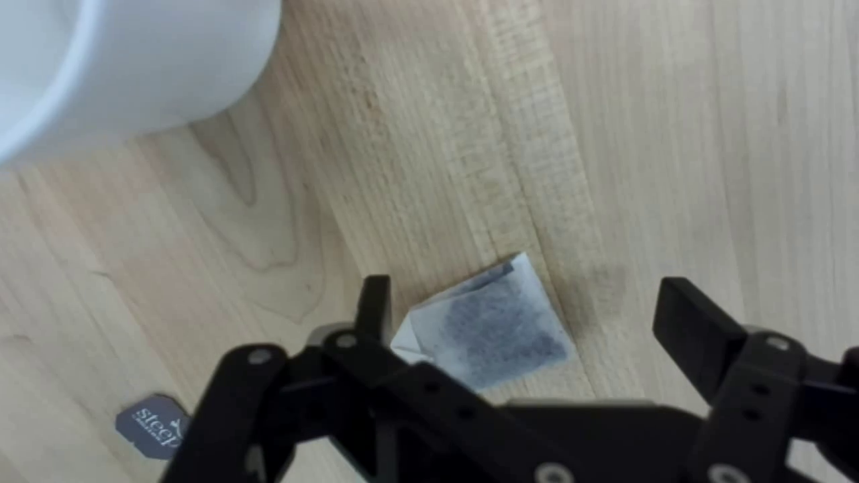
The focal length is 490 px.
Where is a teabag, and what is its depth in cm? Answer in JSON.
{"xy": [500, 329], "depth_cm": 17.1}
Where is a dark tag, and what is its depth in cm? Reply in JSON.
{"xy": [154, 426], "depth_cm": 19.6}
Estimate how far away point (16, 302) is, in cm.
17.9
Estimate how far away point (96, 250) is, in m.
0.17
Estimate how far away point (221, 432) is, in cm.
8.6
